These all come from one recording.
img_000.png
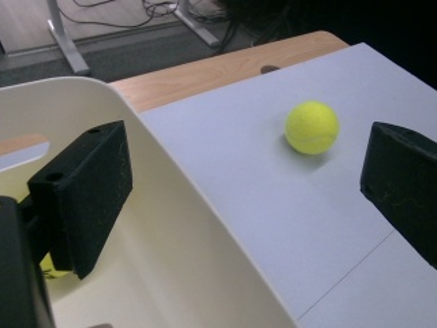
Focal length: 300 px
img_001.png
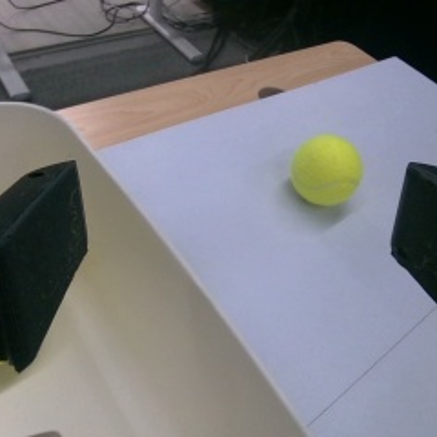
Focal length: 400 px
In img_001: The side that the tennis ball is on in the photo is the right.
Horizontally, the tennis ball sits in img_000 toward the right.
